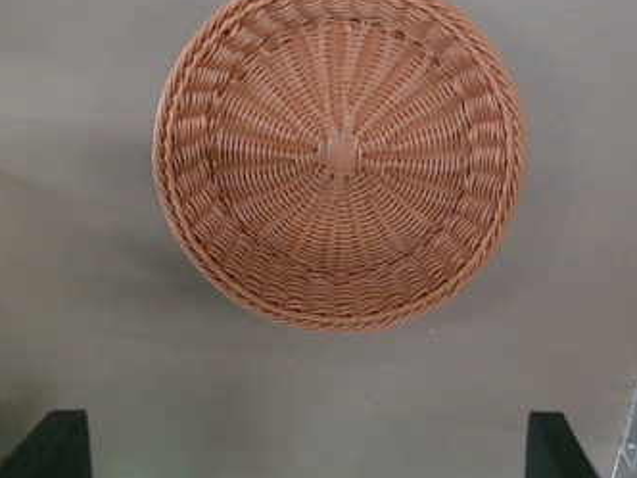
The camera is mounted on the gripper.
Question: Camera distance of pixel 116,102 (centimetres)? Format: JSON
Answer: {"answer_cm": 63.5}

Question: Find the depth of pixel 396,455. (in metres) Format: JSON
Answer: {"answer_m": 0.734}

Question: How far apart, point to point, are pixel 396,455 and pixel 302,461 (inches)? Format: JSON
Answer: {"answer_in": 3.6}

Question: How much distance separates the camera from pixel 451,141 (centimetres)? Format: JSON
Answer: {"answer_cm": 61.6}

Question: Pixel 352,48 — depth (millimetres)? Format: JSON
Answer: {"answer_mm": 599}

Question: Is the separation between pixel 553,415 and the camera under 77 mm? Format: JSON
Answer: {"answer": false}

